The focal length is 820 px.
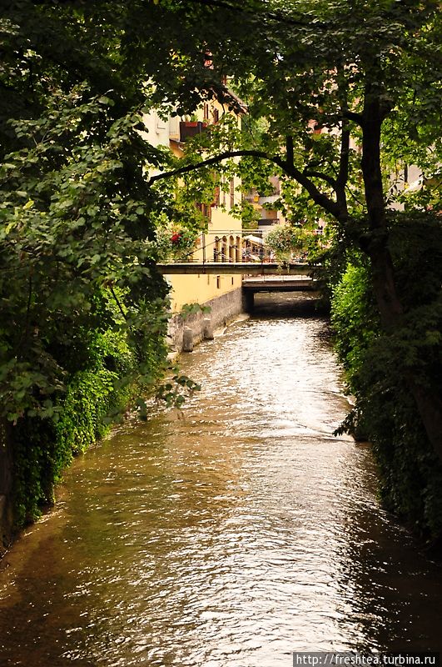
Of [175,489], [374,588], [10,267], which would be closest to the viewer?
[10,267]

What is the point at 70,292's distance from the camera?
579 centimetres

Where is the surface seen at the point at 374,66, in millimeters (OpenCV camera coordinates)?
(1791, -3103, 9555)

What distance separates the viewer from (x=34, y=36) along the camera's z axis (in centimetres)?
902

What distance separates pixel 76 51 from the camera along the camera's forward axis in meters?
9.52

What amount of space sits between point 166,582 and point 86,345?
15.8 ft

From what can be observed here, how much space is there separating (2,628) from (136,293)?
13.1ft

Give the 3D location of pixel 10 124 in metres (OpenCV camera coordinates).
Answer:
(-2.17, -2.15, 8.46)

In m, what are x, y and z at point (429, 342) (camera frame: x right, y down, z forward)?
(2.26, 0.09, 8.88)

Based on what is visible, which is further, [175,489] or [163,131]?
[163,131]

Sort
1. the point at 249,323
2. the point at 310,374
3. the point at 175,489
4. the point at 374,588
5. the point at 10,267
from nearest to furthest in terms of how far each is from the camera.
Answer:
the point at 10,267
the point at 374,588
the point at 175,489
the point at 310,374
the point at 249,323

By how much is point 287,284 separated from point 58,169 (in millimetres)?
34332

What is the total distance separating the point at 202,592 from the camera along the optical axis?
9930 mm

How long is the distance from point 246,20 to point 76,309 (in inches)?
170

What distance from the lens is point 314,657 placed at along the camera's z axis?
8336 millimetres

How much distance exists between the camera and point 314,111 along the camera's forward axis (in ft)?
36.3

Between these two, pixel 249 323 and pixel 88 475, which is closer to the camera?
pixel 88 475

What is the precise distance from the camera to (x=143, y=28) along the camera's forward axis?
9.98 metres

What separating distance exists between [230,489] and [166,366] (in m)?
8.25

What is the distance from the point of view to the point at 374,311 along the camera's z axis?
11805mm

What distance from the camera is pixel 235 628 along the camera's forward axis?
8.99 meters

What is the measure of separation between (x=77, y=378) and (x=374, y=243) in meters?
7.37

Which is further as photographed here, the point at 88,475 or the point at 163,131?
the point at 163,131
